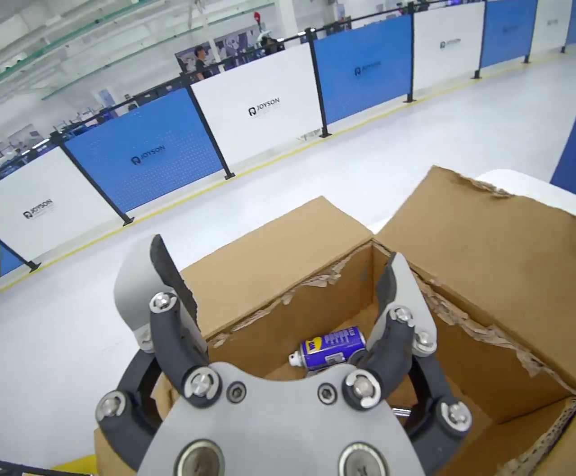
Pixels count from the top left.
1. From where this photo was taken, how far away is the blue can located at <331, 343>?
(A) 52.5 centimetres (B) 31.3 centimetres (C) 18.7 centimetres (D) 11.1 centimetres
(B)
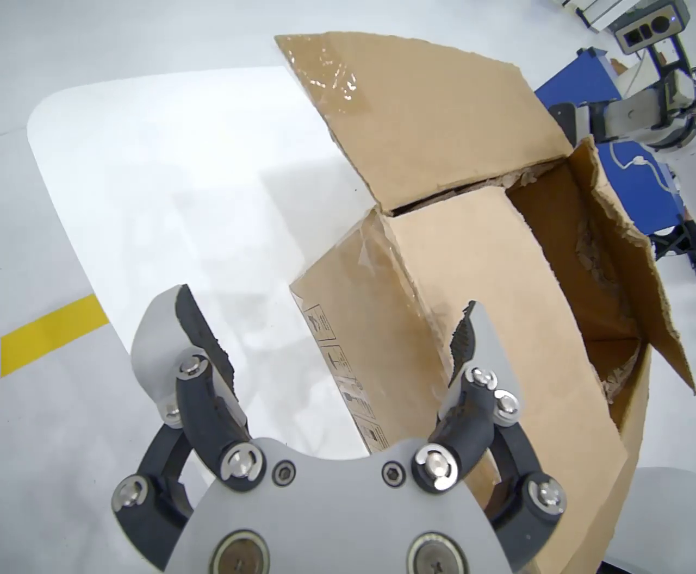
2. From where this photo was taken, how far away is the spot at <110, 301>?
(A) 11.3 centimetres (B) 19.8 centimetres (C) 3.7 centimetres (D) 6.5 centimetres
(B)
